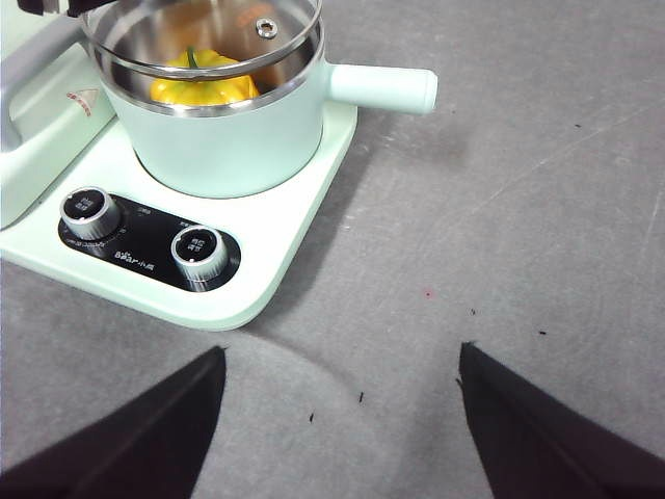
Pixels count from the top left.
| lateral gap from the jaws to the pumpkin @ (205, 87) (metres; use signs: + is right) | -0.096 |
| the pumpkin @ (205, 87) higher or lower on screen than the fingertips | higher |
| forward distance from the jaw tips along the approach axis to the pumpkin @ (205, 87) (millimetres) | 248 |
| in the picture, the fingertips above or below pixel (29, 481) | above |
